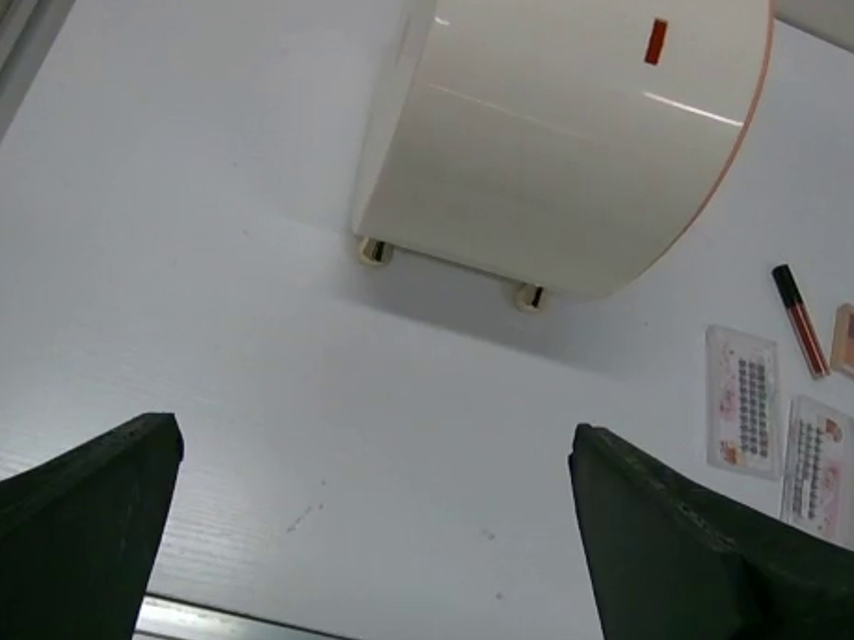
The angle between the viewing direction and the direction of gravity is 29 degrees.
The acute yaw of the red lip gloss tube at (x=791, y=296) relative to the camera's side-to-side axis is 74 degrees.
